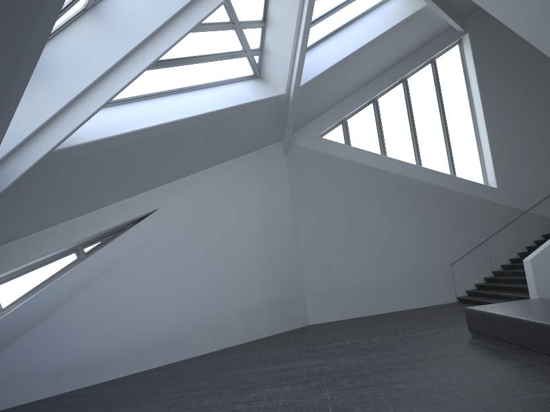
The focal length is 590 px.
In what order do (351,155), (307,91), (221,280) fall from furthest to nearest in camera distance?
(351,155) > (307,91) > (221,280)

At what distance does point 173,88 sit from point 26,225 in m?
5.20

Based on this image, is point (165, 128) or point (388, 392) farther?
point (165, 128)

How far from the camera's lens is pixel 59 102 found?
1011 centimetres

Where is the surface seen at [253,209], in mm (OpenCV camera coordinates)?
(-646, 97, 17347)

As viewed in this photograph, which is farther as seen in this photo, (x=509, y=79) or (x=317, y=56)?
(x=509, y=79)

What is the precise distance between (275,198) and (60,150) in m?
8.51

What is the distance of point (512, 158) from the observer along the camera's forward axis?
2136cm

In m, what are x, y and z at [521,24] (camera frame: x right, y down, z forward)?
(5.83, -4.30, 13.92)

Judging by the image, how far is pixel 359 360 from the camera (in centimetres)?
1036

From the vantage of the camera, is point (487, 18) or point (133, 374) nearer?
point (133, 374)

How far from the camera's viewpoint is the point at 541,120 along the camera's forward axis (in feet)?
71.8

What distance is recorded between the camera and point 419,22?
19846mm

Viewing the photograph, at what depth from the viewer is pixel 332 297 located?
1905cm

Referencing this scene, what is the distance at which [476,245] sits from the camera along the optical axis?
20.5m

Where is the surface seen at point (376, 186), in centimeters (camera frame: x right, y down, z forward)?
(342, -68, 1998)

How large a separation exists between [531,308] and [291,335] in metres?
7.91

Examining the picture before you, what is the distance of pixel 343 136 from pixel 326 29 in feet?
12.5

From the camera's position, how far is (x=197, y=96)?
15072mm

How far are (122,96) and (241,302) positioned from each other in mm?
6345

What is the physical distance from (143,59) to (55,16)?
6378mm

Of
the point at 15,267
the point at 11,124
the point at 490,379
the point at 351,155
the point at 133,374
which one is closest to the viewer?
the point at 490,379

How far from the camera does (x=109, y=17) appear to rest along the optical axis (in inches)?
417
